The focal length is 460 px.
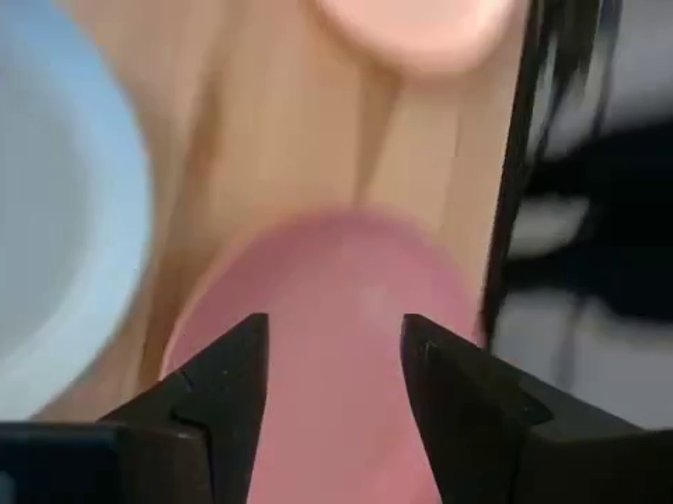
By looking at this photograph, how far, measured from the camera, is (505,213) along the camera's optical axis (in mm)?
359

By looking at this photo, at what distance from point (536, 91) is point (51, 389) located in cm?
39.1

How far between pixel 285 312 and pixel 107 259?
10.3 centimetres

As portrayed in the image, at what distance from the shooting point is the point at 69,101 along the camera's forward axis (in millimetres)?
189

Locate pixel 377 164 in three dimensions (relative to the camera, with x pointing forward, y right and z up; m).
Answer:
(0.293, 0.025, 0.056)

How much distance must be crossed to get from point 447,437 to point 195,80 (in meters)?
0.213

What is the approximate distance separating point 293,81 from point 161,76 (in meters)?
0.074

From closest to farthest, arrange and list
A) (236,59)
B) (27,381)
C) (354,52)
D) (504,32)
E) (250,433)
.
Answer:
(250,433)
(27,381)
(236,59)
(354,52)
(504,32)

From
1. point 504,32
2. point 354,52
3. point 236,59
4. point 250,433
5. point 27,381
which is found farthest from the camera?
point 504,32

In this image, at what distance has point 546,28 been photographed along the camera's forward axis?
376 millimetres

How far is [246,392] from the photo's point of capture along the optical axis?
75mm

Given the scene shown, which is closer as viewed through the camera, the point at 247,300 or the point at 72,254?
the point at 72,254

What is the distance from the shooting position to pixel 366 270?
292mm

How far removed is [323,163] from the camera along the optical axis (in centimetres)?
27.2

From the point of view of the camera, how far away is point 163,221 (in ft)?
0.734

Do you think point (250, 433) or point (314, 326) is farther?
point (314, 326)

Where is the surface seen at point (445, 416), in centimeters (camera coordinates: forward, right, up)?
(8.2, 1.9, -2.9)

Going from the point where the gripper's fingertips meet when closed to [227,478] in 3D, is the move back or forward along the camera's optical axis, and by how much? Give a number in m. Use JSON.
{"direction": "back", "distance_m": 0.044}

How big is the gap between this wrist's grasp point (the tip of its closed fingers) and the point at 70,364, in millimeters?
142

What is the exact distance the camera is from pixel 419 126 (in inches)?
12.21

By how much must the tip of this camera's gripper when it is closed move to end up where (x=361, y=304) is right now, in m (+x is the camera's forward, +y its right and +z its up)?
(0.181, 0.014, -0.013)

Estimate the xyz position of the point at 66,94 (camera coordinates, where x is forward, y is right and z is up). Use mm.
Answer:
(188, -118, 69)

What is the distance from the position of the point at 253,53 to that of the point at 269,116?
35 millimetres

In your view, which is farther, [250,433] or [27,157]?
[27,157]

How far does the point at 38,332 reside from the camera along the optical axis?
192 mm

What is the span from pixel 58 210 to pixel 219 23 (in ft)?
0.417

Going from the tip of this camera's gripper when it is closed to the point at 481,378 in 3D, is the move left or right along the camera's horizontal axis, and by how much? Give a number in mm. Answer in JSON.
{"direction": "right", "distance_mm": 22}
